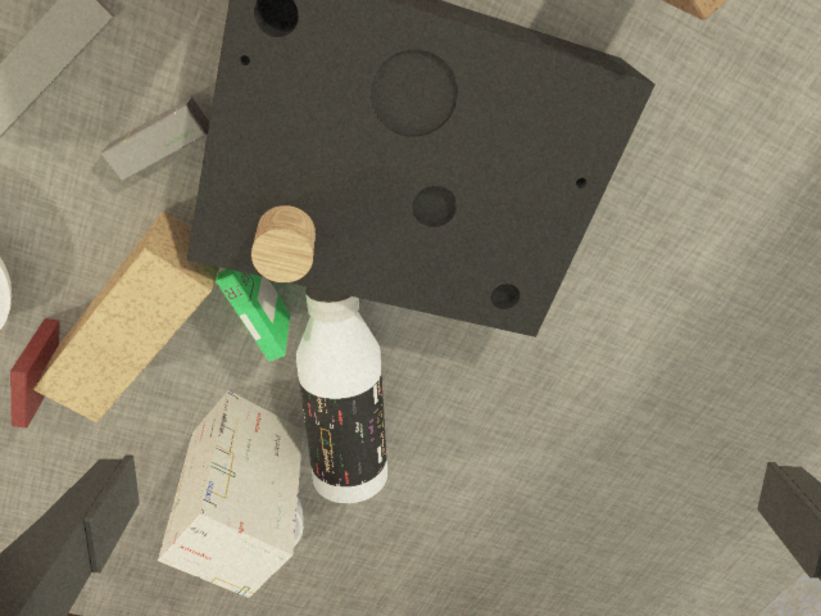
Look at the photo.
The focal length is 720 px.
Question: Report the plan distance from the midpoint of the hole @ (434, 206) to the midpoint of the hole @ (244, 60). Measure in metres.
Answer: 0.112

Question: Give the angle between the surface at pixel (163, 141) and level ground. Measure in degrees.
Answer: 0

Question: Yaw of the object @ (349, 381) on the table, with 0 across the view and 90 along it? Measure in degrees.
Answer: 88

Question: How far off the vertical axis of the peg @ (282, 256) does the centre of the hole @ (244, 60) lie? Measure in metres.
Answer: 0.085

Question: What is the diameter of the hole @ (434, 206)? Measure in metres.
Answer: 0.023

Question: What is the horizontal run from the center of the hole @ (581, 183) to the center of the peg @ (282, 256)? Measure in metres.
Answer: 0.150

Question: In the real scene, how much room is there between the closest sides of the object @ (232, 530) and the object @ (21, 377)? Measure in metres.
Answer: 0.094

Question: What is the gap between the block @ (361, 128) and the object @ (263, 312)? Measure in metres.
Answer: 0.006

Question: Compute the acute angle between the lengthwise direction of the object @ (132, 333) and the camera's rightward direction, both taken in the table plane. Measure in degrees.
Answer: 48

